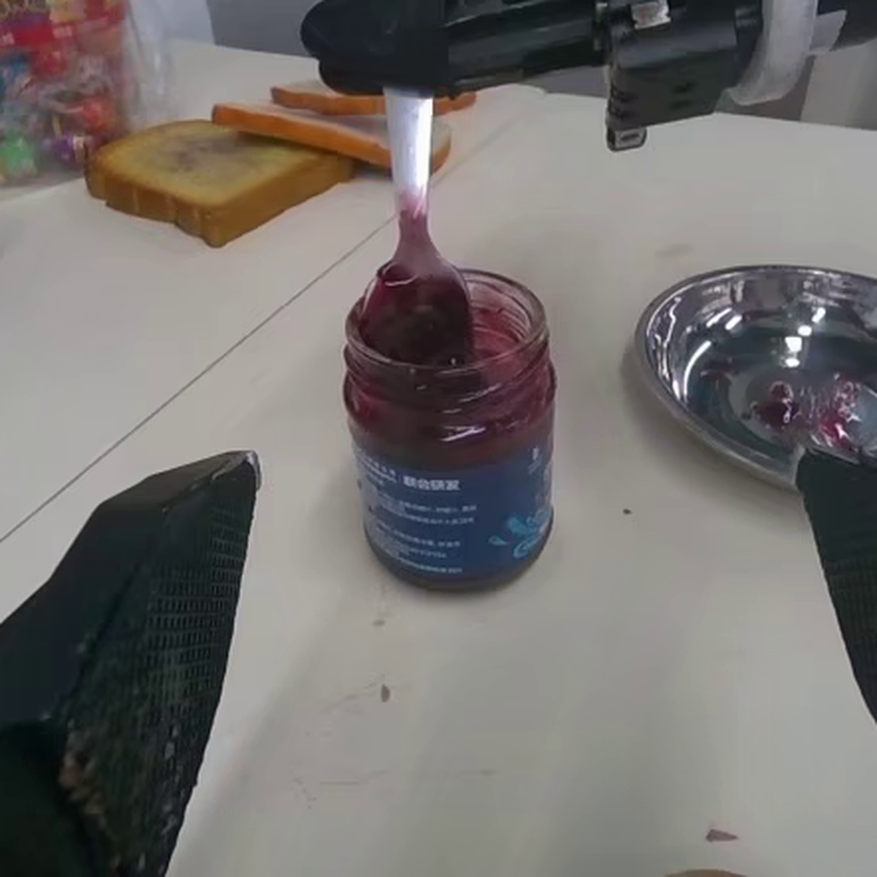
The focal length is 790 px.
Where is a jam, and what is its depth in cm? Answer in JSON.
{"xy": [453, 439], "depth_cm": 19.6}
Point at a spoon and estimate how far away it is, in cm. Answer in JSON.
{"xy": [413, 316], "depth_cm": 19.8}
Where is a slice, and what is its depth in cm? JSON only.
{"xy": [201, 177], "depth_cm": 44.3}
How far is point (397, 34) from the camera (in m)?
0.184
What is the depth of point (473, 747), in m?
0.195
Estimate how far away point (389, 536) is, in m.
0.228
